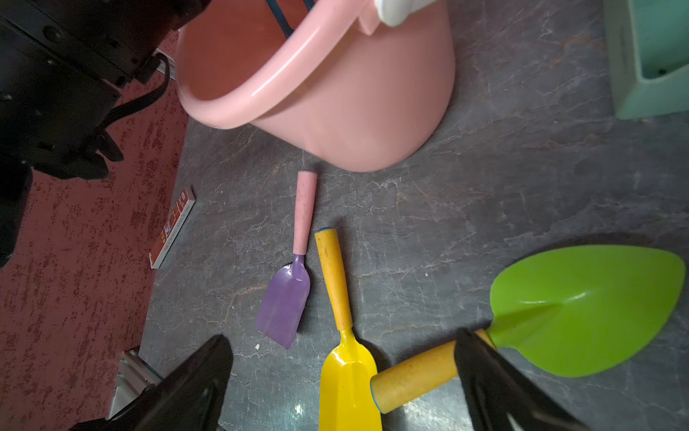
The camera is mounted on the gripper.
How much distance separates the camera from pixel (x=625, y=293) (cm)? 15.1 cm
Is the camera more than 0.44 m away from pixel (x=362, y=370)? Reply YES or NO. NO
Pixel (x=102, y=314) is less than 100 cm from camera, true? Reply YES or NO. YES
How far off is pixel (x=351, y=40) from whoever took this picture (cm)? 12.5 cm
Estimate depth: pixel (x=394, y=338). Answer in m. 0.235 m
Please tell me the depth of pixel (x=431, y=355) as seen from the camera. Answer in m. 0.193 m
